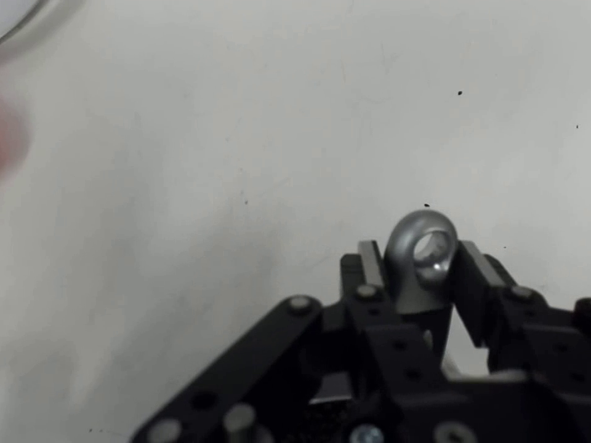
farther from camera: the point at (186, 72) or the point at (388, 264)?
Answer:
the point at (186, 72)
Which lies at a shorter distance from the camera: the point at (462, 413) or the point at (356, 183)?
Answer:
the point at (462, 413)
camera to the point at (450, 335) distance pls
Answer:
31.3cm
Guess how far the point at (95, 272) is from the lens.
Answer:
30.7cm
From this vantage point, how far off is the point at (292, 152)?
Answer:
30.9cm
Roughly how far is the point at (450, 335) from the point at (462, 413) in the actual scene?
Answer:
25.5cm
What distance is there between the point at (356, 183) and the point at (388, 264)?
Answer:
16.1cm
